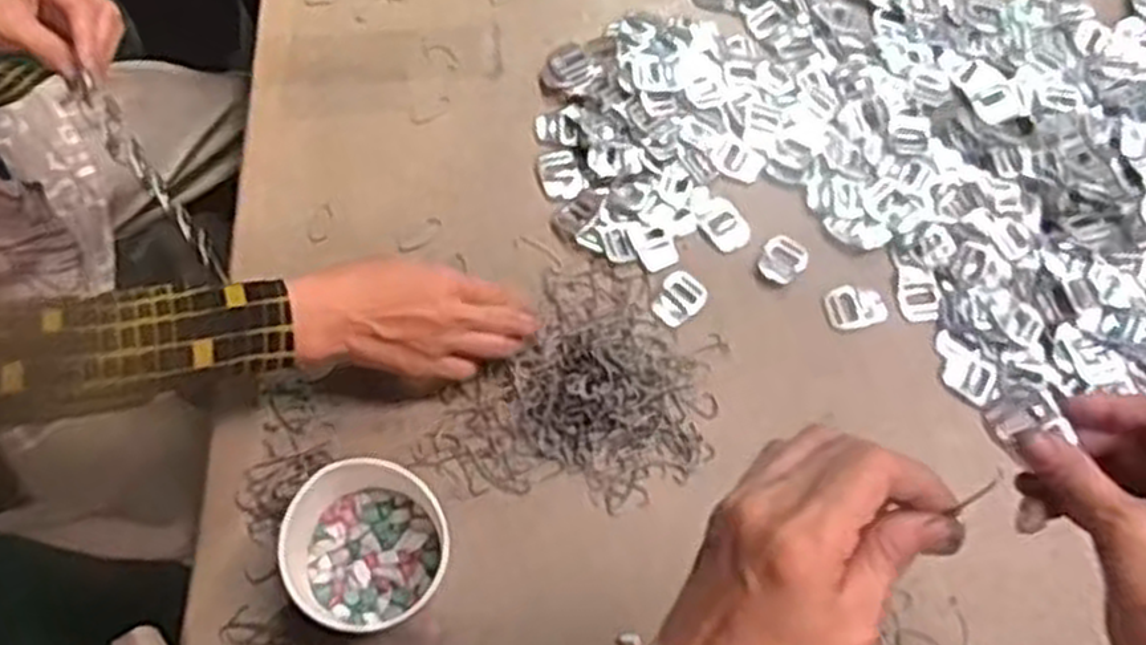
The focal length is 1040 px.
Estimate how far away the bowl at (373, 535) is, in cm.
62.9
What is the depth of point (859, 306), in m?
0.712
